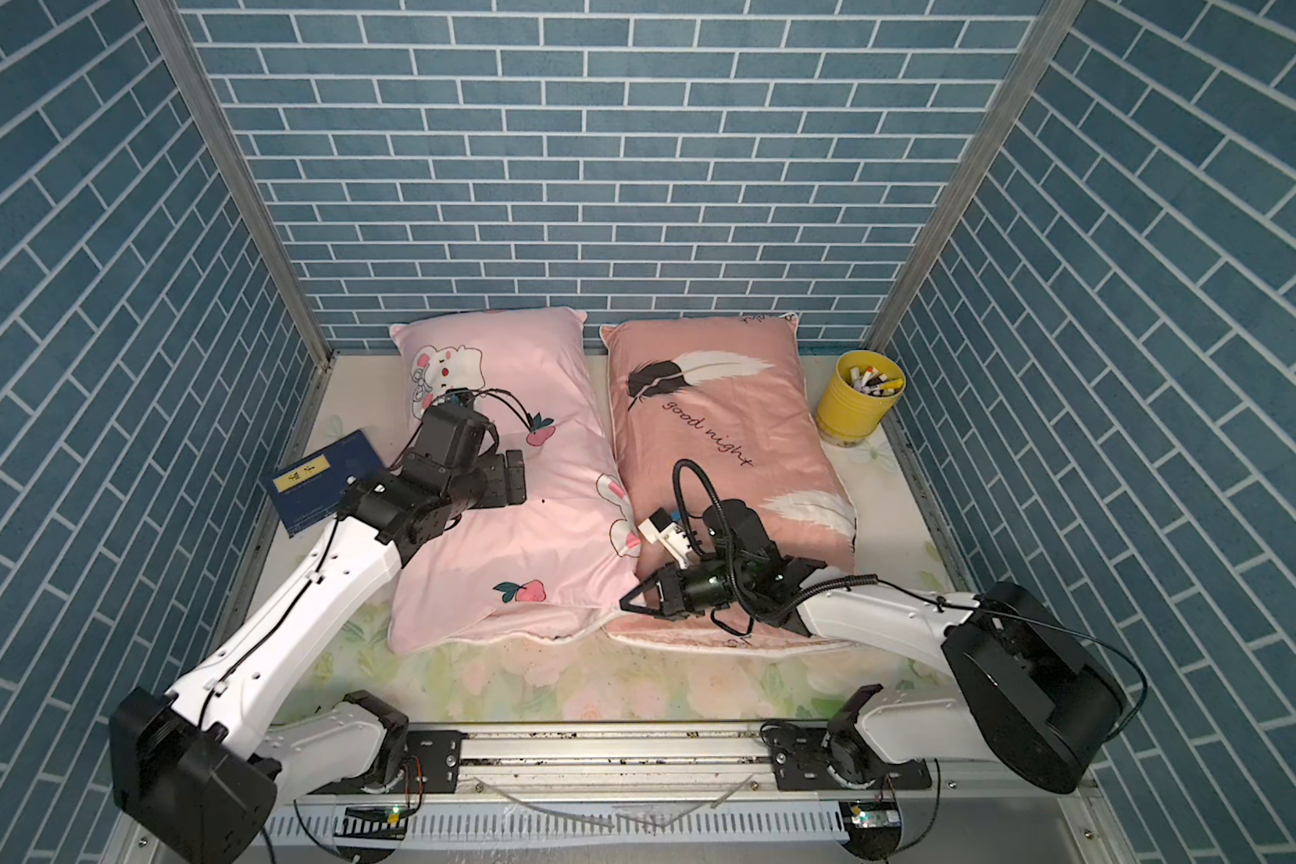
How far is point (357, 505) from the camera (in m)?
0.52
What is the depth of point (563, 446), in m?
0.94
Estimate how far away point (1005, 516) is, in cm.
89.4
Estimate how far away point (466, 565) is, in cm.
82.0
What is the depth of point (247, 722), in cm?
40.2
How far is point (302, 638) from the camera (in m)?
0.44
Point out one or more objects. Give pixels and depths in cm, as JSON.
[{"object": "yellow pen holder cup", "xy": [860, 390], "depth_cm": 99.4}]
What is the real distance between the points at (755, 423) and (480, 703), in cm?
63.5
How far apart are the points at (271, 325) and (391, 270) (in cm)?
24.6
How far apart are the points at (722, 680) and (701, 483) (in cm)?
33.2
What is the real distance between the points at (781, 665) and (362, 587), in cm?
63.5
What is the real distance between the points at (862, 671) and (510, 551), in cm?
54.1
